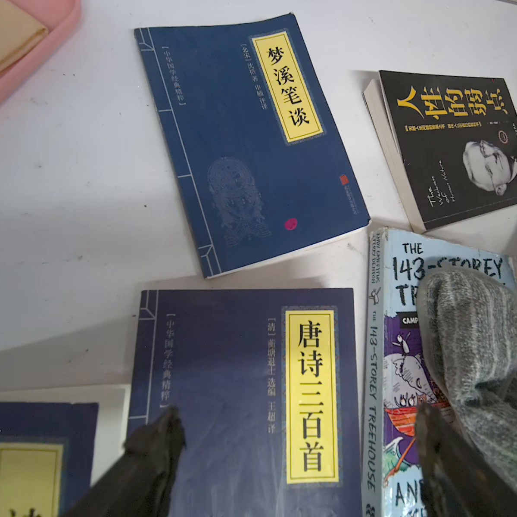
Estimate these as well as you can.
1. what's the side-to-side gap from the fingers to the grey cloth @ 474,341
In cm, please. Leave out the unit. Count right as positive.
12.3
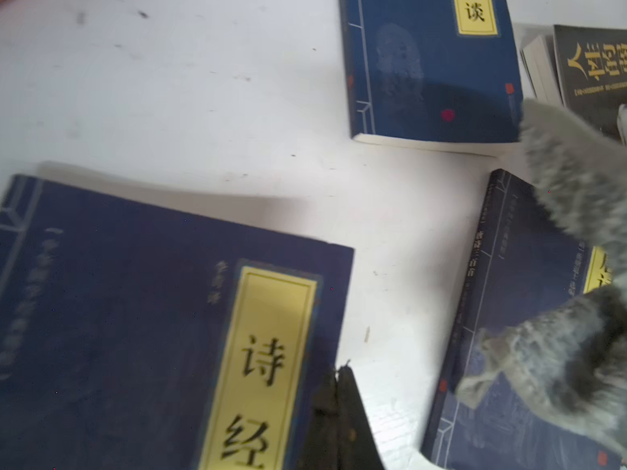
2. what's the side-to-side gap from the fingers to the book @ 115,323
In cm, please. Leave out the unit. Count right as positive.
-8.1
